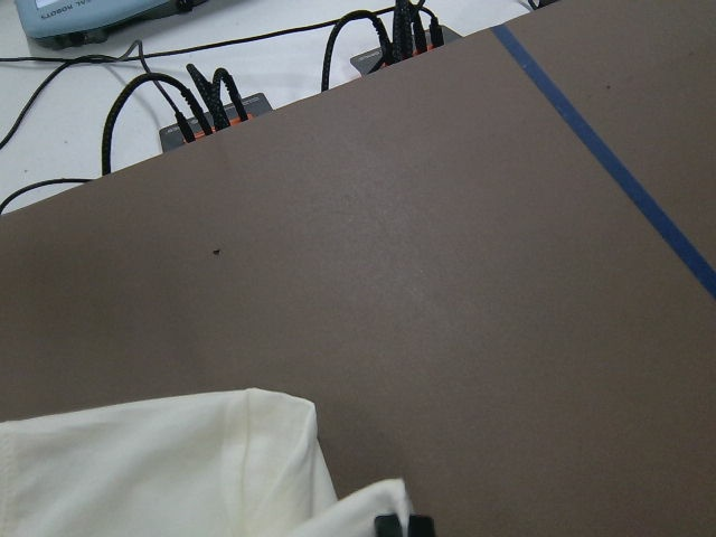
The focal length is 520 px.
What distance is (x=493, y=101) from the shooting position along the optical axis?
1.017ft

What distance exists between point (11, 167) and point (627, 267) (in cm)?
48.3

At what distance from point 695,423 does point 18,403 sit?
306 millimetres

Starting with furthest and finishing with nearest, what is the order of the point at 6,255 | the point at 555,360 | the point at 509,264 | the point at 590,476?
the point at 6,255 > the point at 509,264 > the point at 555,360 > the point at 590,476

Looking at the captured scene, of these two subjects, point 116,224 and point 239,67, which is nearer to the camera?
point 116,224

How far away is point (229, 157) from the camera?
0.303 meters

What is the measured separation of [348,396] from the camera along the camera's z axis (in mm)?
236

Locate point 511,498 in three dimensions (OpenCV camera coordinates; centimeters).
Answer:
(6.3, 9.5, 21.3)

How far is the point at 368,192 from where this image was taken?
286 millimetres

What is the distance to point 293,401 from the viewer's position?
9.09 inches

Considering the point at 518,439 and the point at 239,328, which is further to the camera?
the point at 239,328

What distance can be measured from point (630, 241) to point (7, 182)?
1.563 feet

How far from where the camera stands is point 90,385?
0.246m

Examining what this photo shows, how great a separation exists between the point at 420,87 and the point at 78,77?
1.183ft

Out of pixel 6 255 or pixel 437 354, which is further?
pixel 6 255

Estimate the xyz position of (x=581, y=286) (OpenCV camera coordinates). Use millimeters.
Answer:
(108, 10, 253)

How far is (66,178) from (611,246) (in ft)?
1.348

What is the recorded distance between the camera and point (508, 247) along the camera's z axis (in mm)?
265

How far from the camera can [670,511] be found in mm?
206

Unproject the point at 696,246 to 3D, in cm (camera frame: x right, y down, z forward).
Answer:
(16.9, -1.0, 25.8)

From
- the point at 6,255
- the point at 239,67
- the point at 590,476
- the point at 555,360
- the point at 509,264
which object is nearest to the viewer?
the point at 590,476

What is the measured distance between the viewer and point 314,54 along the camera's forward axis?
0.479 meters

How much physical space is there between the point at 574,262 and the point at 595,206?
0.121 feet
